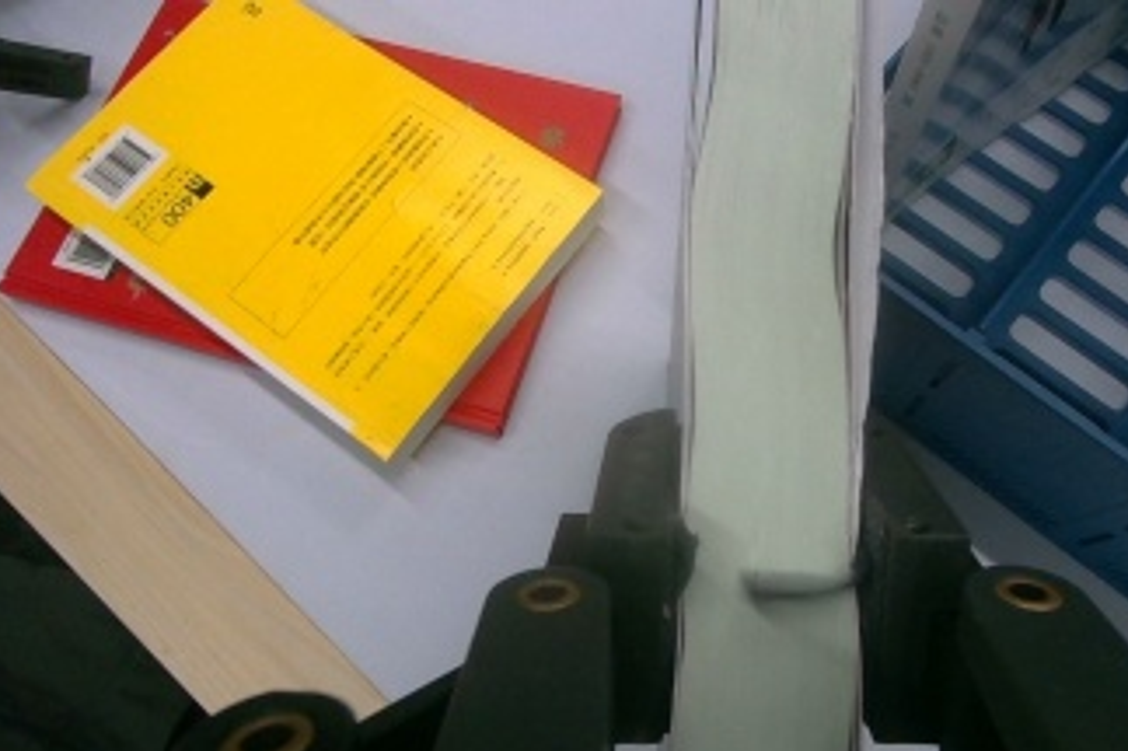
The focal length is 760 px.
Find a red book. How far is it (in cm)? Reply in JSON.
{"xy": [64, 274], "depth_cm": 34.2}
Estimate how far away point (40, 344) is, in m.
0.364
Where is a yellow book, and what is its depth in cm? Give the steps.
Pixel: (337, 214)
Endpoints: (218, 325), (408, 75)
Span in the image = √((408 - 218)² + (325 - 75)²) = 314 px
Physical span ≈ 13.9 cm
Distance from the camera = focal length × physical span / span in the image = 760 × 13.9 / 314 = 33.6 cm
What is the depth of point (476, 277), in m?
0.318
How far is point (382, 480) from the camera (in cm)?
32.5
